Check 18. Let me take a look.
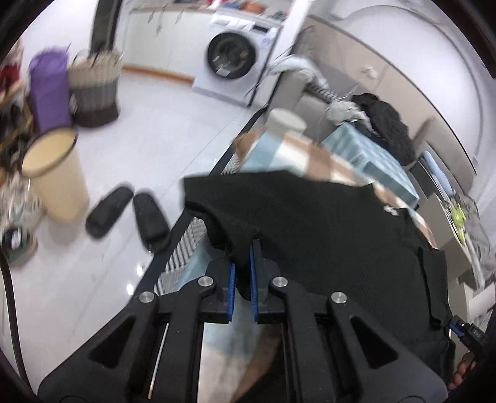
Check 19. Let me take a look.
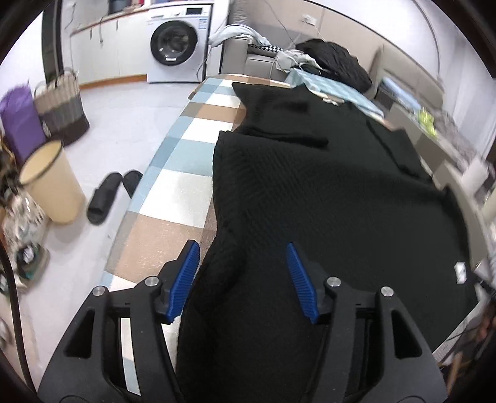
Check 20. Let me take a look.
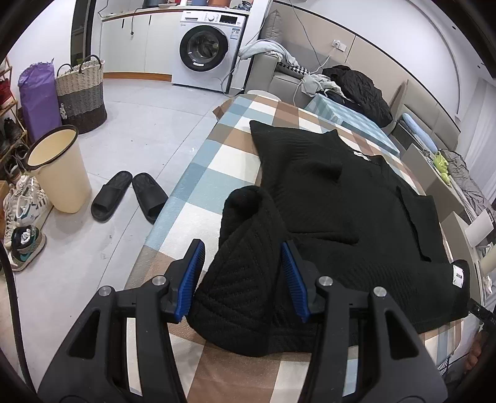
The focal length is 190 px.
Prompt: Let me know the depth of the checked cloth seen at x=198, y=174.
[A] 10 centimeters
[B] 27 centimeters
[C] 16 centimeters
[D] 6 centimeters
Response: [B] 27 centimeters

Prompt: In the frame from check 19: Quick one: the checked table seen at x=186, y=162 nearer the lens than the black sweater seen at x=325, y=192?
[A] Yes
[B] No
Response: [B] No

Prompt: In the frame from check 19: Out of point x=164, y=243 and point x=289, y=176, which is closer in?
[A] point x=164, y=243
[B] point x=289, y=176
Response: [A] point x=164, y=243

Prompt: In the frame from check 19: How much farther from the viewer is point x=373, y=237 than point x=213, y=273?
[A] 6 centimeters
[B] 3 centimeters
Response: [A] 6 centimeters

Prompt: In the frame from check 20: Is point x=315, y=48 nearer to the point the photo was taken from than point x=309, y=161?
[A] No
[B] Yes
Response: [A] No

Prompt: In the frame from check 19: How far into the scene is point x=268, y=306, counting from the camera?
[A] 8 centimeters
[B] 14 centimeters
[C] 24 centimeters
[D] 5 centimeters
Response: [B] 14 centimeters

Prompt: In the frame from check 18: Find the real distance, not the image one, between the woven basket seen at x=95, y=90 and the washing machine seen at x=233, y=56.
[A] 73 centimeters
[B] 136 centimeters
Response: [B] 136 centimeters

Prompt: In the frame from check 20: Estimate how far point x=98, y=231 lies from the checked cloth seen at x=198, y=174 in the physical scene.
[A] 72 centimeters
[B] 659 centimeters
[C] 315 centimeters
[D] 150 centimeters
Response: [A] 72 centimeters

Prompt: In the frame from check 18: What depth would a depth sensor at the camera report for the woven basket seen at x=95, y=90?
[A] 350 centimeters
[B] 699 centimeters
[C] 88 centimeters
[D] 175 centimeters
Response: [C] 88 centimeters

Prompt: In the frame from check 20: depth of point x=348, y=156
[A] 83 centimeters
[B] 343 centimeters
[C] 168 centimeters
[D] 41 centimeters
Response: [D] 41 centimeters

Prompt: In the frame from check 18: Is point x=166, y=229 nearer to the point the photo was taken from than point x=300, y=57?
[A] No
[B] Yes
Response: [B] Yes

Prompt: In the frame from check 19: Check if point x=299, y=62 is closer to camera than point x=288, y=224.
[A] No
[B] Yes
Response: [A] No

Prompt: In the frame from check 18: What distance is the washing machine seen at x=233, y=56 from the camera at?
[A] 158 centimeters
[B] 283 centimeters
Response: [A] 158 centimeters

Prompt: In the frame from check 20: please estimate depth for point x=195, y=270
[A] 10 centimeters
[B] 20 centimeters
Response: [A] 10 centimeters

